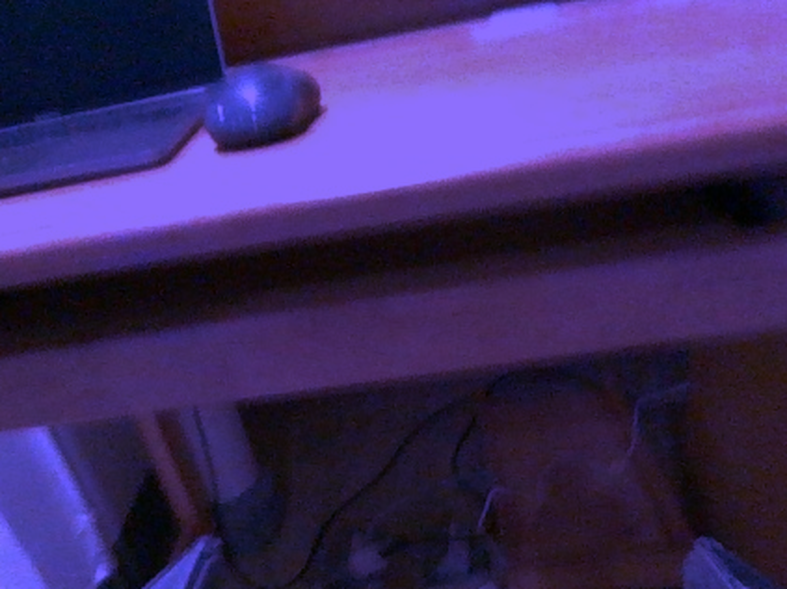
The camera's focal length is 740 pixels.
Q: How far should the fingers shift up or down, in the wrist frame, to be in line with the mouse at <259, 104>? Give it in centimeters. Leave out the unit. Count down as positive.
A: -0.6
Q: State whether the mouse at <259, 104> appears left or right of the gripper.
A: left
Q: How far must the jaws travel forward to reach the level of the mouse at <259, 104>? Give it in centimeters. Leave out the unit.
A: 37.3
